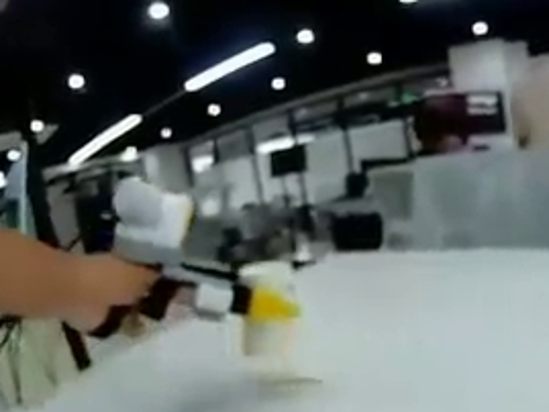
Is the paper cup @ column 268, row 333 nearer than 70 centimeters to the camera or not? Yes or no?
yes

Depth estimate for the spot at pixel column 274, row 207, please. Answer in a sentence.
The spot at pixel column 274, row 207 sits 606.9 centimeters from the camera.

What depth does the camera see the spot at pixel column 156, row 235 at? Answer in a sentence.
The distance between the camera and the spot at pixel column 156, row 235 comes out to 37.8 centimeters.

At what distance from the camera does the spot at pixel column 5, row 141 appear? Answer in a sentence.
The scene depth at the spot at pixel column 5, row 141 is 513.5 centimeters.

